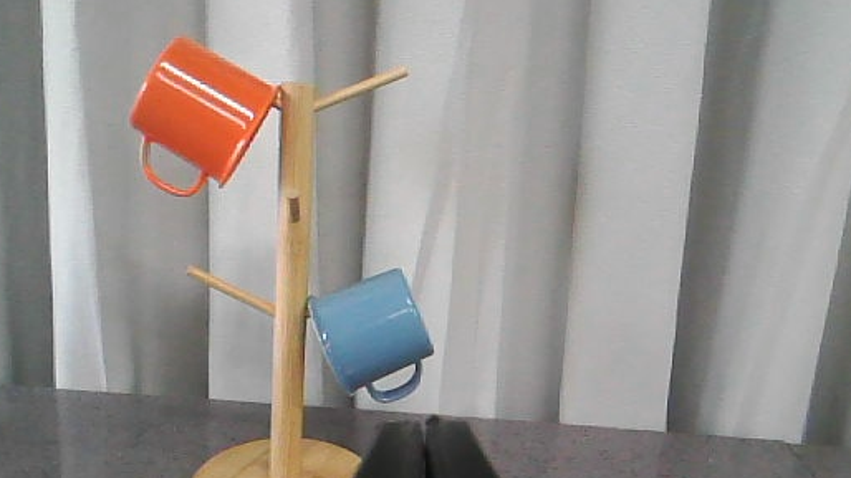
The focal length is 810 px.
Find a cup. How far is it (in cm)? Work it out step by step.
Location: (202, 105)
Endpoints: (140, 94), (245, 152)
Size in the image = sqrt((245 - 140)^2 + (152 - 94)^2) = 120 px
Actual size ≈ 6.8 cm
Depth = focal length * actual size / size in the image = 810 * 6.8 / 120 = 45.9 cm
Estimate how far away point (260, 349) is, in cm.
72.5
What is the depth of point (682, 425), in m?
0.748
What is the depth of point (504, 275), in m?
0.701
